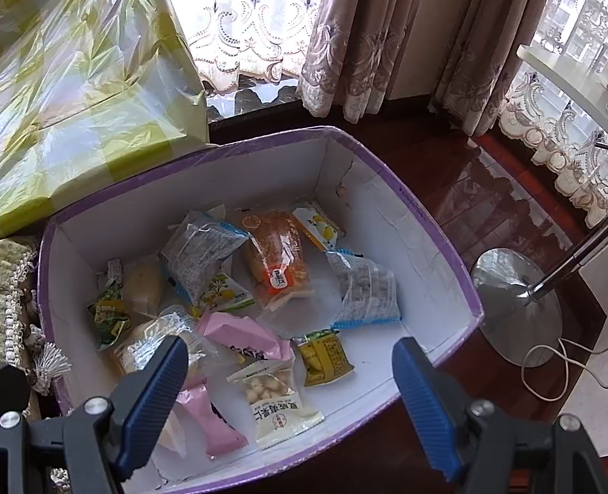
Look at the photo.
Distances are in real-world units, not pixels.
range point [178, 468] to point [478, 275]: 97.5 cm.
range point [326, 27] to point [182, 404]: 104.1 cm.
range point [442, 408] to point [192, 152]: 27.2 cm.
depth reading for point [192, 152]: 27.3 cm.
point [478, 275] depth from viewpoint: 93.7 cm.
